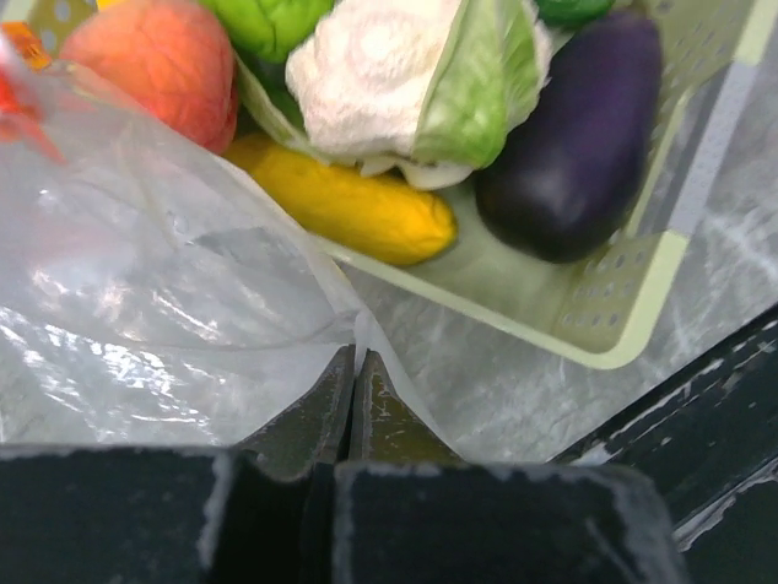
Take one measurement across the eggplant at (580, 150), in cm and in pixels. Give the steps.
Physical span ≈ 12.7 cm
Edges: (517, 248), (658, 31)
Span in pixels = √((658 - 517)² + (248 - 31)²) = 259 px
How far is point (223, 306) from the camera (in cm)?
15.4
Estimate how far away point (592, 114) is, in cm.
23.2
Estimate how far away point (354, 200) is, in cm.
24.9
